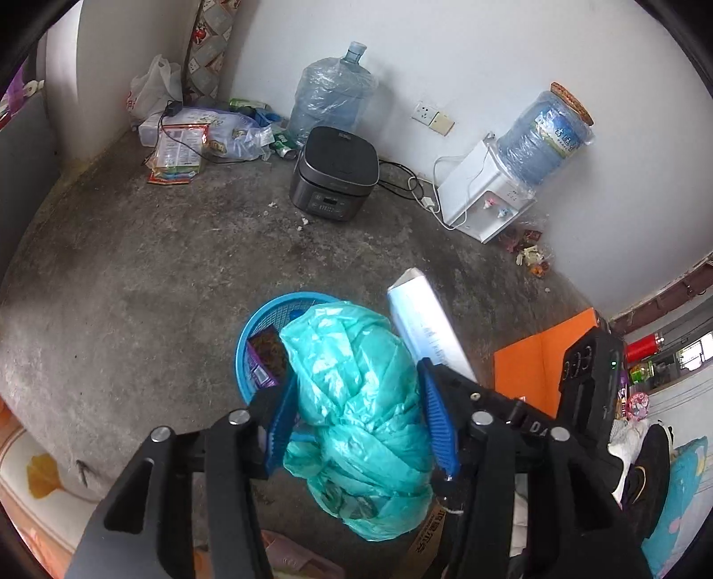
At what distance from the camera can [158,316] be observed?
523mm

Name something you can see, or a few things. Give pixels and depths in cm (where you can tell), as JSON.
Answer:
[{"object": "dark rice cooker", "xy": [333, 173], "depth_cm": 67.6}, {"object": "crumpled teal plastic bag", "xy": [352, 400], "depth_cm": 9.5}, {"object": "empty water jug", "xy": [329, 94]}, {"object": "round blue basket", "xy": [250, 339], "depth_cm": 39.6}, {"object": "white water dispenser", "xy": [485, 192]}, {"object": "orange board", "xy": [539, 361], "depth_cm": 71.3}]

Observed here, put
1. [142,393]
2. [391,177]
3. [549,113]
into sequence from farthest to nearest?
[391,177] > [549,113] > [142,393]

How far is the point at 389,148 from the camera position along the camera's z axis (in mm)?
1100

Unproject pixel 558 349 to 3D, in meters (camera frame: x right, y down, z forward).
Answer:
(0.609, 0.150, 0.655)

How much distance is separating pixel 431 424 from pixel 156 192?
92.3 cm

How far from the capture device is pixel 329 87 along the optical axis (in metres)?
0.684

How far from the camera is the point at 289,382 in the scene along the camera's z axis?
0.101 meters

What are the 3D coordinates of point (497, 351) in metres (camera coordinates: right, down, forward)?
(0.535, 0.194, 0.935)

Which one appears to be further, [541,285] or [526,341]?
[541,285]

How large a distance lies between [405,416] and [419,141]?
1231mm

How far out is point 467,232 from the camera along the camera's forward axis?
115.5 centimetres

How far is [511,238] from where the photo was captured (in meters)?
1.262

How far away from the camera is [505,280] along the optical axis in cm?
115.4

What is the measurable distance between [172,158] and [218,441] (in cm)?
95.0

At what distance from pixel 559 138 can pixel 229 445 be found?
1.117 metres

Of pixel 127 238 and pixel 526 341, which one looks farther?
pixel 526 341

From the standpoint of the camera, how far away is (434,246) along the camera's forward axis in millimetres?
1016
